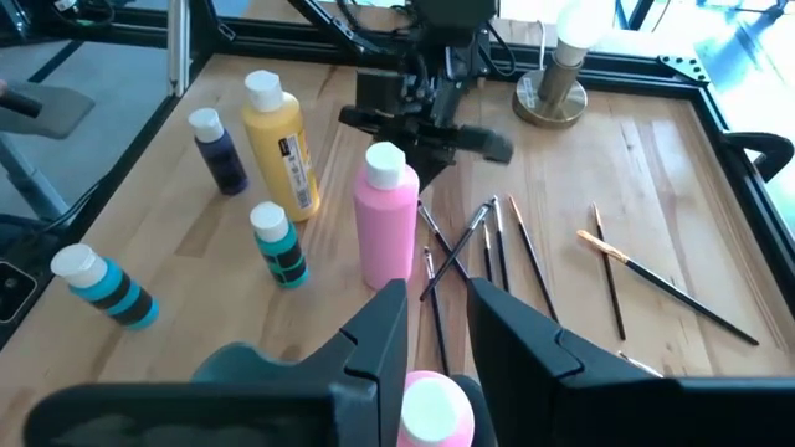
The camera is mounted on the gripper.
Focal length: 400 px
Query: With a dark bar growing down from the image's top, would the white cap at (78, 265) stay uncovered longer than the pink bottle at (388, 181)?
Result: yes
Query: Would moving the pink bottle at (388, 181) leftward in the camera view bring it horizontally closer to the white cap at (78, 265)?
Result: yes
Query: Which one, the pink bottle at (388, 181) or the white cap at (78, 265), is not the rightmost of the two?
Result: the white cap
